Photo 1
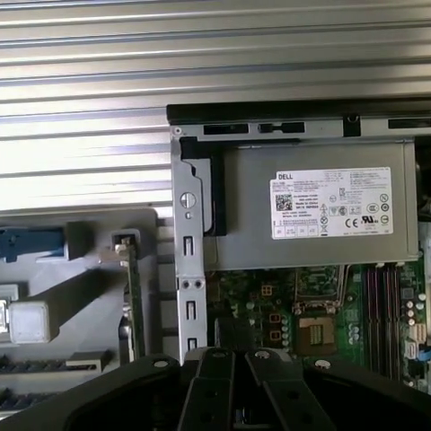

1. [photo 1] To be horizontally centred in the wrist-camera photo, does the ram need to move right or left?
right
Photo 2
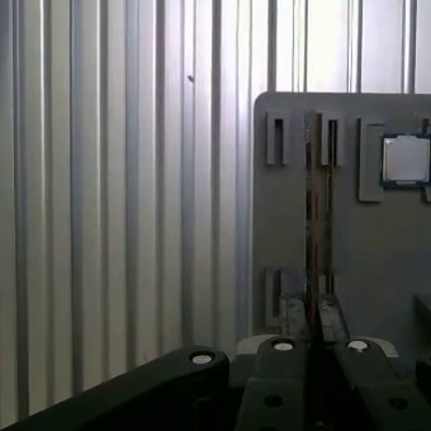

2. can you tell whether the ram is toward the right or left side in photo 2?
right
